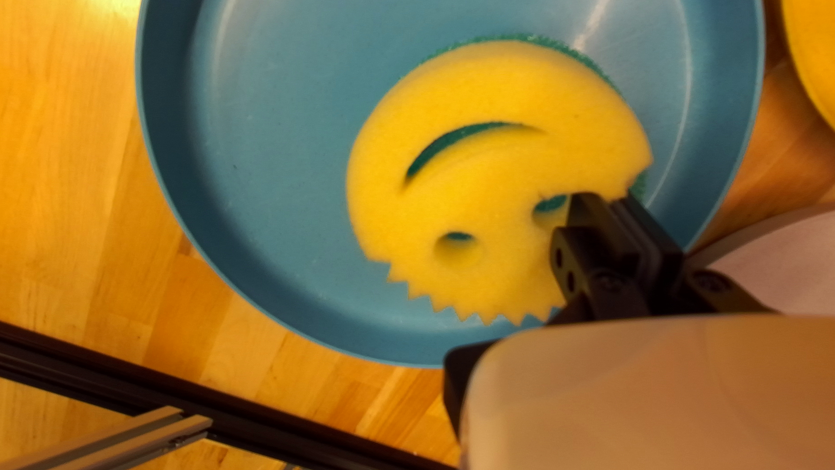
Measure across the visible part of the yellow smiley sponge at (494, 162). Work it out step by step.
Physical span: about 9.4 cm
Edges: (412, 297), (562, 53)
Span in pixels = sqrt((562 - 412)^2 + (297 - 53)^2) = 286 px
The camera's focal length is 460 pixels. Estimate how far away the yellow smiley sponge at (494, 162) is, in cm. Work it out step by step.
Depth = focal length * physical span / span in pixels = 460 * 9.4 / 286 = 15.1 cm
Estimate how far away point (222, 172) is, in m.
0.218
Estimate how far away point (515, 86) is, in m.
0.127
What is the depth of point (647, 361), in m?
0.072
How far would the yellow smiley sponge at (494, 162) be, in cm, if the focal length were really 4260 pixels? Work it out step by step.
Depth = focal length * physical span / span in pixels = 4260 * 9.4 / 286 = 140.0 cm
